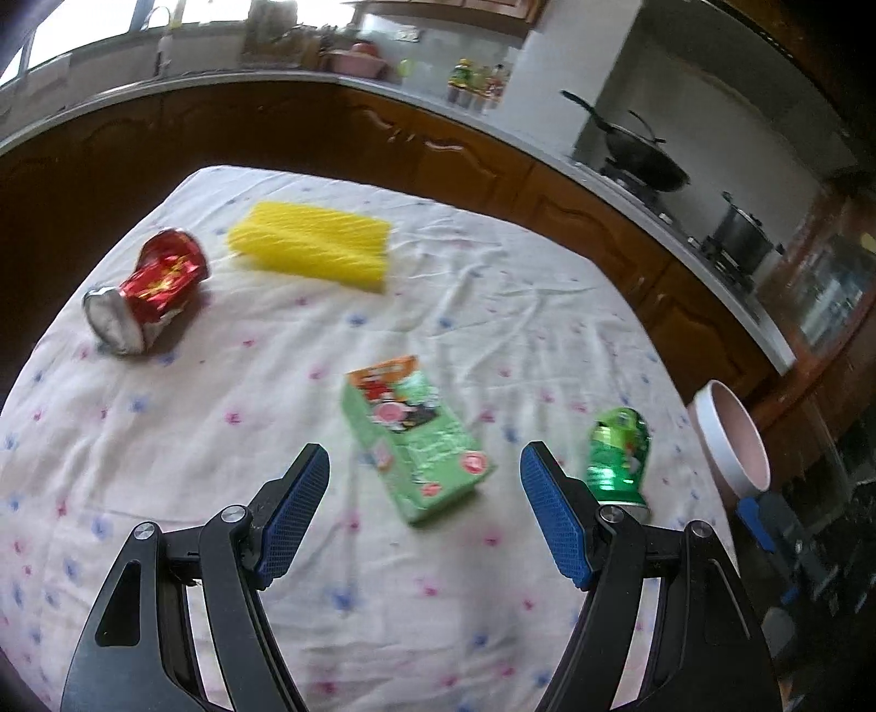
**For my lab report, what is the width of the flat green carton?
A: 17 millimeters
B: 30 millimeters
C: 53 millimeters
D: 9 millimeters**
C

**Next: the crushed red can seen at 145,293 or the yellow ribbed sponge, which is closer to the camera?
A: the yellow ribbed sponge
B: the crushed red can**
B

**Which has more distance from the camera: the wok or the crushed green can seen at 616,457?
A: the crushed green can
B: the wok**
B

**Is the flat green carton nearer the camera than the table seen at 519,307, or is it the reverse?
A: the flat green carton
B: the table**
A

